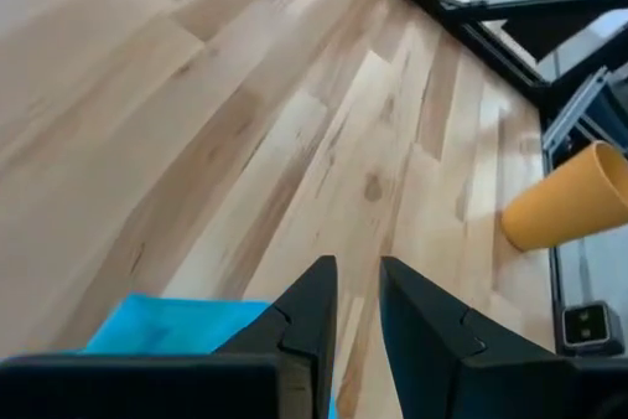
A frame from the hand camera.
- Tell me where the yellow-orange cup is, measured from the fingertips: x, y, z in centimetres, camera axes x right, y down, z forward.
= 24.0, -2.8, 26.9
